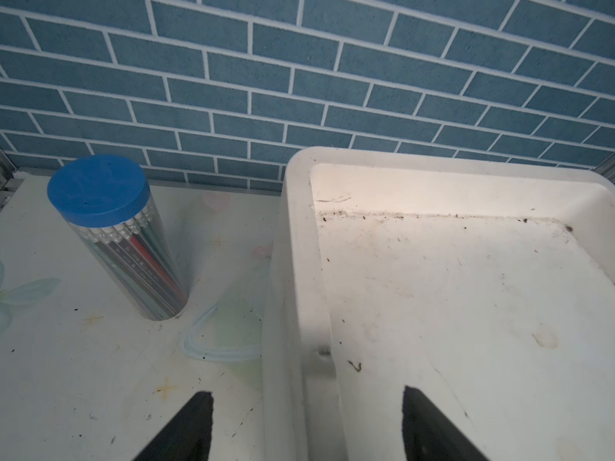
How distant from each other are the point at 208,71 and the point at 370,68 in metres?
0.233

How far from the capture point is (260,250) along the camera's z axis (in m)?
0.442

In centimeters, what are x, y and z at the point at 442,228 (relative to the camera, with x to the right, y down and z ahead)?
(9.8, -0.1, 18.8)

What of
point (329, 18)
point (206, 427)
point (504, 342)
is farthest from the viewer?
point (329, 18)

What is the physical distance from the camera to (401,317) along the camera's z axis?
142 millimetres

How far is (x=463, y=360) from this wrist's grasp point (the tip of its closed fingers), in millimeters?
92

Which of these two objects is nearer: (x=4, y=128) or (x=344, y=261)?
(x=344, y=261)

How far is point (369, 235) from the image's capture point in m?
0.173

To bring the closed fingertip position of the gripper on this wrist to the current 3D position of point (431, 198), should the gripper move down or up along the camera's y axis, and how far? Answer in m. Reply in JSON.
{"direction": "up", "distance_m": 0.077}

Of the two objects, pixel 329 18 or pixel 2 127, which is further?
pixel 2 127

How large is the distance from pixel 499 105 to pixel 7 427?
767mm

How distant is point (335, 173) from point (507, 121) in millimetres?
475

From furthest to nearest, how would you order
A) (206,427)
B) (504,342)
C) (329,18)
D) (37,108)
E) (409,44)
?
(37,108) → (409,44) → (329,18) → (504,342) → (206,427)

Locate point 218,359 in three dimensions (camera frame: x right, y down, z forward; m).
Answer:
(-0.118, 0.160, 0.332)

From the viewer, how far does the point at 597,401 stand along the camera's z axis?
0.435 feet

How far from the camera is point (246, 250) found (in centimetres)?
43.7

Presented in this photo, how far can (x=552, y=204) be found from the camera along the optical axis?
0.205 m

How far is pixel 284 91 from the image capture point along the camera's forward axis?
407 millimetres

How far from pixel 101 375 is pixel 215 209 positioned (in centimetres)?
27.4

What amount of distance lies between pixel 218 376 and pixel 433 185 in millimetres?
319

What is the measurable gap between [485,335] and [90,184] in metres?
0.301

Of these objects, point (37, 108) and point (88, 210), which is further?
point (37, 108)

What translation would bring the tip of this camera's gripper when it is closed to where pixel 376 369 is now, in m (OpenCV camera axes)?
(0.034, 0.008, 0.031)

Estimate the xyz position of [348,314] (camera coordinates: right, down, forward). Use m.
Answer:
(0.022, 0.043, 0.138)

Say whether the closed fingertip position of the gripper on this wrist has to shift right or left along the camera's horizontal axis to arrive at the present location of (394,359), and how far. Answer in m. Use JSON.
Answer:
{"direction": "right", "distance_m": 0.045}

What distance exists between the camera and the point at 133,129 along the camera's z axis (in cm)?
43.8

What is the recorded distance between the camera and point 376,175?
0.166 meters
